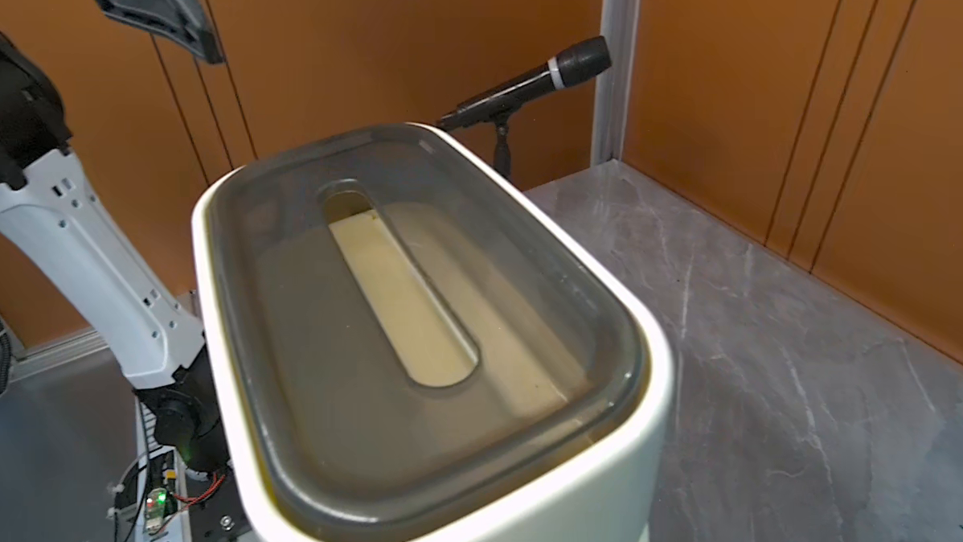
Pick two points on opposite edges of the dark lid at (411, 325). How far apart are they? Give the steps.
Physical span ≈ 10.2 cm
Edges: (240, 379), (588, 270)
Span in pixels = √((588 − 240)² + (379 − 270)²) = 365 px
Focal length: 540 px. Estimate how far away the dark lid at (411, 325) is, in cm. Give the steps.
Depth = focal length × physical span / span in pixels = 540 × 10.2 / 365 = 15.1 cm
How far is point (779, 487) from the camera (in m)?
0.51
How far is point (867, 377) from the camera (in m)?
0.59
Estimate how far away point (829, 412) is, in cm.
56.7
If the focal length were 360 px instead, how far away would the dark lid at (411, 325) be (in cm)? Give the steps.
Depth = focal length × physical span / span in pixels = 360 × 10.2 / 365 = 10.1 cm
